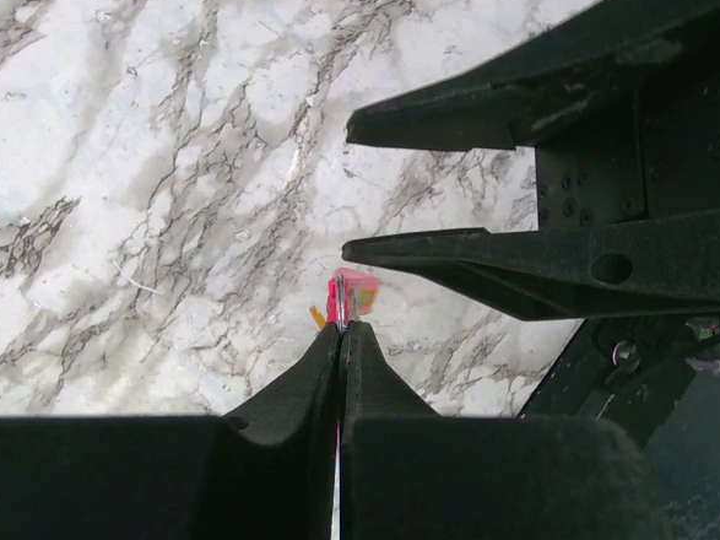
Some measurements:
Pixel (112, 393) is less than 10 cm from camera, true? No
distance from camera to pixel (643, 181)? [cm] 14.1 cm or so.
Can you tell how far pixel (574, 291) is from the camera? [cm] 15.7 cm, roughly.
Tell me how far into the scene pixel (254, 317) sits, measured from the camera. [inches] Close to 14.5 in.
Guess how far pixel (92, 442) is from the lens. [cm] Close to 3.2 cm.
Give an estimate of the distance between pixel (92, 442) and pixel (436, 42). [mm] I get 450 mm.
